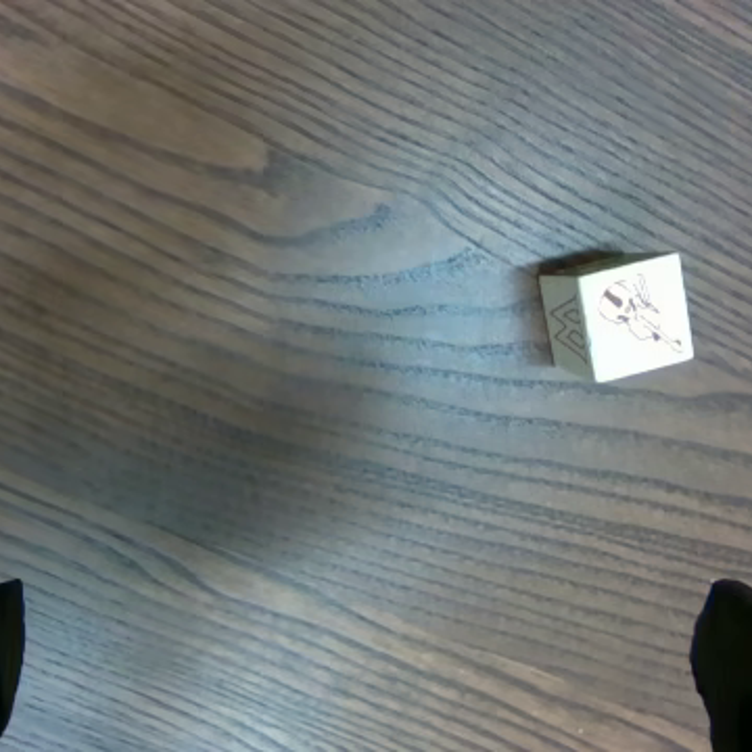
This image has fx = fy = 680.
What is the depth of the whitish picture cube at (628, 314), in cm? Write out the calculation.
Real size ≈ 3.8 cm
Edges: (550, 330), (685, 304)
Size in pixels = sqrt((685 - 550)^2 + (330 - 304)^2) = 137 px
Depth = focal length * real size / size in pixels = 680 * 3.8 / 137 = 18.9 cm
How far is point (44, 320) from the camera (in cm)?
20.3
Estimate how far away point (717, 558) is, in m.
0.237
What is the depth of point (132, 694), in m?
0.224
